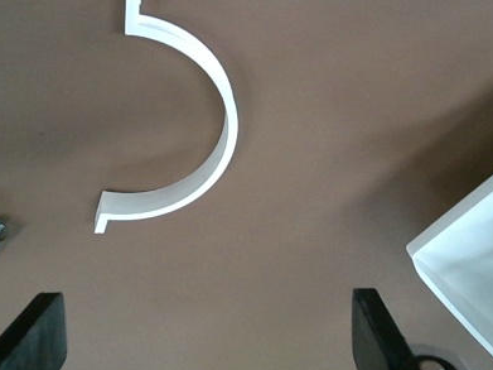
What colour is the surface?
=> Brown
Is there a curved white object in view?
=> Yes, there is.
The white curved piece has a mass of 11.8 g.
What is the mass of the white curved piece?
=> 11.8 g
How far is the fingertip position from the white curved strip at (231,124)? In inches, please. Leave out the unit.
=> 8.1
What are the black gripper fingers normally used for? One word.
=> Grasping
